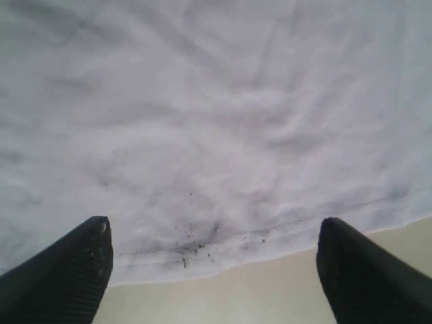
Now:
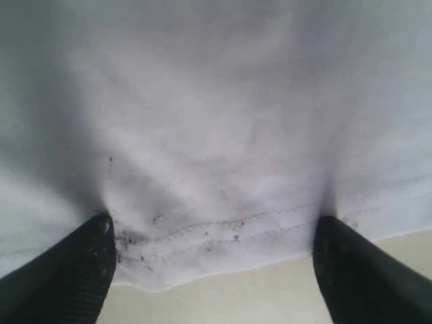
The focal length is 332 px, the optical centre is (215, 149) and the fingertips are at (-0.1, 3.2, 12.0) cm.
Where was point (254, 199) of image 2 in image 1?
[276, 217]
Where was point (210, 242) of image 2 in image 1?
[246, 243]
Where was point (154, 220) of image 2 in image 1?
[214, 230]
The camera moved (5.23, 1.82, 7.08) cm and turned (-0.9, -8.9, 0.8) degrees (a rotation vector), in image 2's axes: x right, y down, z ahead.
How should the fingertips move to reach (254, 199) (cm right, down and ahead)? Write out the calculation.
Match in image 1: (276, 217)
Lens distortion: small
With the camera's turn undone = (276, 217) rotated by (0.9, 8.9, -0.8) degrees = (332, 213)
Parallax in x = 332 − 254 = 78 px
Pixels from centre = 332 − 215 = 117 px
Depth = (focal length × move right − pixels from centre × move ahead) ÷ parallax = (332 × 5.23 − 117 × 7.08) ÷ 78 = (1736.36 − 828.36) ÷ 78 = 908 ÷ 78 = 11.6 cm
Right of the camera = (x − centre x) × depth ÷ focal length = (254 − 215) × 11.6 ÷ 332 = 1.4 cm
Down from the camera = (y − centre y) × depth ÷ focal length = (199 − 149) × 11.6 ÷ 332 = 1.7 cm
Offset = (right, down, depth) − fingertips = (1.4, 1.7, 11.6) − (-0.1, 3.2, 12.0) = (1.5, -1.5, -0.4) cm
Between the fingers? maybe
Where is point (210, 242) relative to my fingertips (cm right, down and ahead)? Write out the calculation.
Match in image 1: (246, 243)
Lens distortion: small
With the camera's turn undone = (246, 243) rotated by (0.9, 8.9, -0.8) degrees = (300, 239)
Parallax in x = 300 − 210 = 90 px
Pixels from centre = 300 − 215 = 85 px
Depth = (focal length × move right − pixels from centre × move ahead) ÷ parallax = (332 × 5.23 − 85 × 7.08) ÷ 90 = (1736.36 − 601.8) ÷ 90 = 1134.56 ÷ 90 = 12.6 cm
Right of the camera = (x − centre x) × depth ÷ focal length = (210 − 215) × 12.6 ÷ 332 = -0.2 cm
Down from the camera = (y − centre y) × depth ÷ focal length = (242 − 149) × 12.6 ÷ 332 = 3.5 cm
Offset = (right, down, depth) − fingertips = (-0.2, 3.5, 12.6) − (-0.1, 3.2, 12.0) = (-0.1, 0.3, 0.6) cm
Between the fingers? maybe
